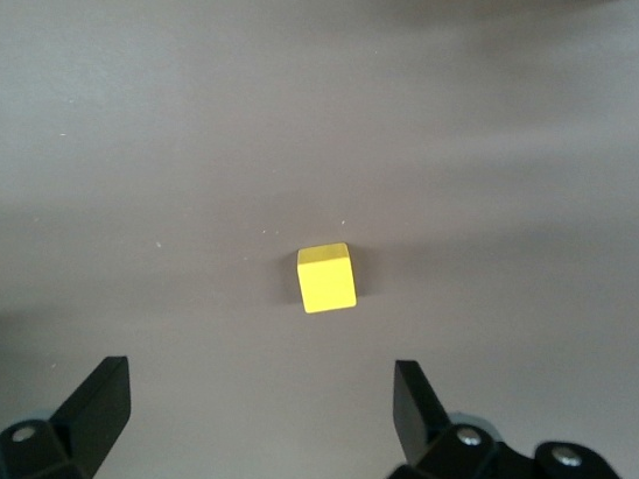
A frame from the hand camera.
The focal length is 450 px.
Q: Align with the yellow block: left or right?
A: right
Q: How far away from the viewer does the yellow block sit?
A: approximately 0.412 meters
